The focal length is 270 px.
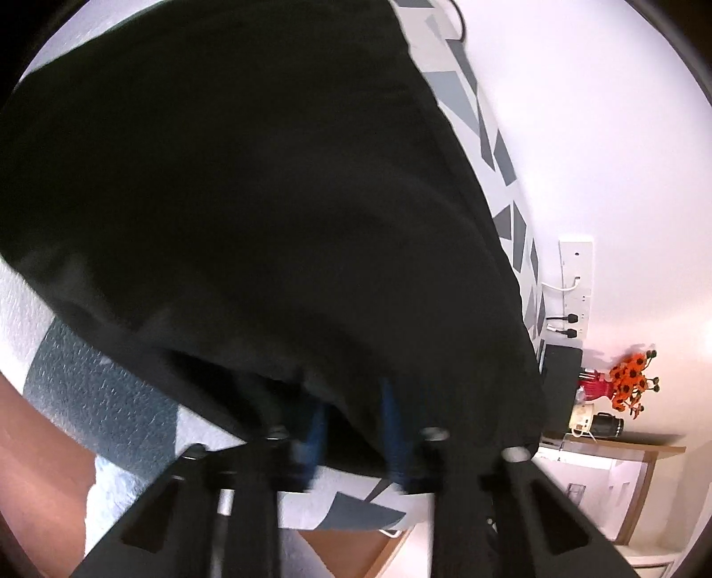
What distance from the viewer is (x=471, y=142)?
23.3 cm

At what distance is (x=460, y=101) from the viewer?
0.729ft
